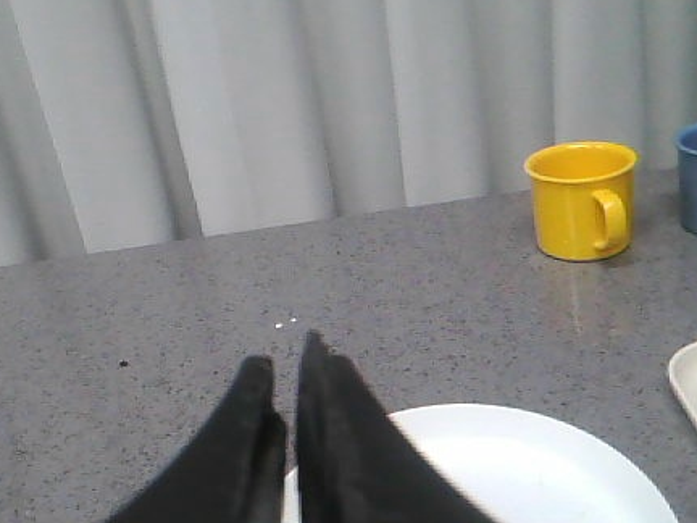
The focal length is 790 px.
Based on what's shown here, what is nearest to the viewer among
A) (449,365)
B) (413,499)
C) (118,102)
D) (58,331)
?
(413,499)

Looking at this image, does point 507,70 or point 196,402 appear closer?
point 196,402

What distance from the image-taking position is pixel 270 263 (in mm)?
681

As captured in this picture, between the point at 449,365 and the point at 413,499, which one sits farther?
the point at 449,365

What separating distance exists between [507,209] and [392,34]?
0.180 meters

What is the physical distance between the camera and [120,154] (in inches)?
27.92

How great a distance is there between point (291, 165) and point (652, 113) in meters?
0.322

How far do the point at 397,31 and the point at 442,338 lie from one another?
0.278 meters

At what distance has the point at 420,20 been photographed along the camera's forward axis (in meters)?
0.661

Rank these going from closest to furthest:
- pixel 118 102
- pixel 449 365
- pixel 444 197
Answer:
pixel 449 365 → pixel 118 102 → pixel 444 197

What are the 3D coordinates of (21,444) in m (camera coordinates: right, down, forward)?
(-0.208, 0.117, 0.501)

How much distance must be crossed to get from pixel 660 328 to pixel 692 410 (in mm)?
94

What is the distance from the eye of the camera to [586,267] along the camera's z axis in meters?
0.589

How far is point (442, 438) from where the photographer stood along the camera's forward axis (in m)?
0.433

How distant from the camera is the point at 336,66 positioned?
697mm

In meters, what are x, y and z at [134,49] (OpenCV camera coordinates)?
(-0.188, -0.186, 0.680)

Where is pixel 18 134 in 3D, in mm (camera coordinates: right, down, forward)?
(-304, -117, 712)

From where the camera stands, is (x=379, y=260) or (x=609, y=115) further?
(x=609, y=115)

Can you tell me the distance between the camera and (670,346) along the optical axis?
1.600 ft

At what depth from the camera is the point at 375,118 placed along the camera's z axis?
2.351 feet

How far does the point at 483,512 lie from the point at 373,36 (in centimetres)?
64.2

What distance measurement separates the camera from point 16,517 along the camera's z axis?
441 millimetres

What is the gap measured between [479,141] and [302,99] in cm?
16.3
